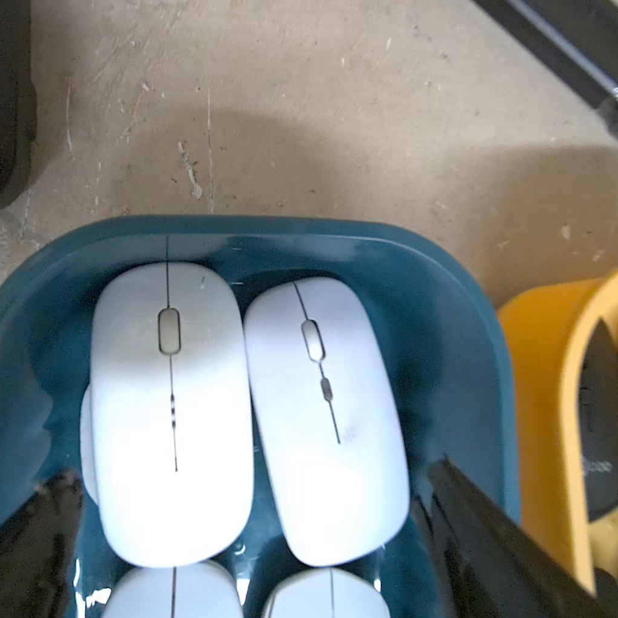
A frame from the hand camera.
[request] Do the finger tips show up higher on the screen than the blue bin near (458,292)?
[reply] No.
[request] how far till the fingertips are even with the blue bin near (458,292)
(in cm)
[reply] 5.3cm.
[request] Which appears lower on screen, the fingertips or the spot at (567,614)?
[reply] The spot at (567,614).
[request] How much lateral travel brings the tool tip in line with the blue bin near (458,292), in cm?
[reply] Right: 6.4cm.
